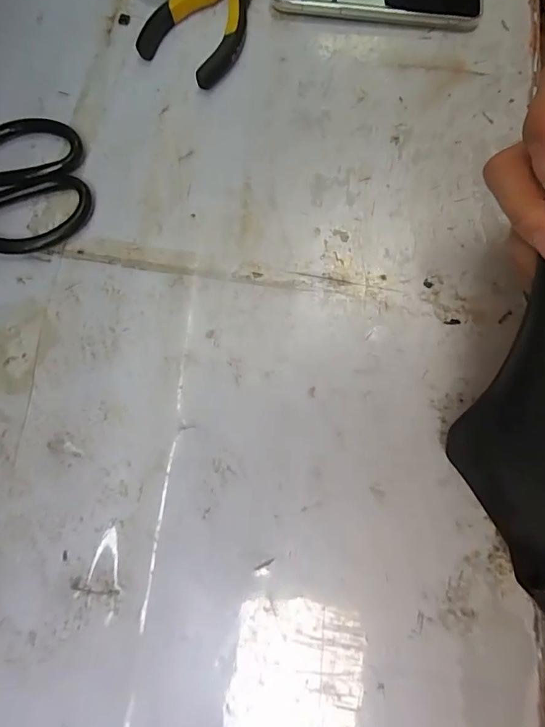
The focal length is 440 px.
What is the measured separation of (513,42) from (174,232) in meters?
0.30

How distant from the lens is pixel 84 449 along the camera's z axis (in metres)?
0.28

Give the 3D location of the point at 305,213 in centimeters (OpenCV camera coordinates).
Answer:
(2.3, -10.6, 28.7)

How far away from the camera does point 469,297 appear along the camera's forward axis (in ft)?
0.90

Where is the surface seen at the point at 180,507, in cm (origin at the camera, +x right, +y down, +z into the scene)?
(-5.1, 7.6, 27.4)

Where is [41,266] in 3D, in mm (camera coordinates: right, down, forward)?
(-153, -69, 292)

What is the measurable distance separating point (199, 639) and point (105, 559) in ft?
0.22

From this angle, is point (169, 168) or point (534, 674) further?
point (169, 168)

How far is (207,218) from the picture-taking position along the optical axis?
0.29 m

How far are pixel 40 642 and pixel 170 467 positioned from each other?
10.6 cm

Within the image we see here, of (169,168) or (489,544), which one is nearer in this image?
(489,544)

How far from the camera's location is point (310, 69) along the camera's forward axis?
29.1cm

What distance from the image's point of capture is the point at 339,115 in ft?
0.95

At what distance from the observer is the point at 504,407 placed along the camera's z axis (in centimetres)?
23.2

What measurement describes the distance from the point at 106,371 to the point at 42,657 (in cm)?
14.8

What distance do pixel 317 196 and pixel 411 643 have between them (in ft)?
0.87

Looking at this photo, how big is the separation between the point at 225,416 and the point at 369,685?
6.11 inches

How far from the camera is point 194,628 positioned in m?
0.27

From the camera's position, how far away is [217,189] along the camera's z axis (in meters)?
0.29

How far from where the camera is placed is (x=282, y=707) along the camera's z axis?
0.860 feet
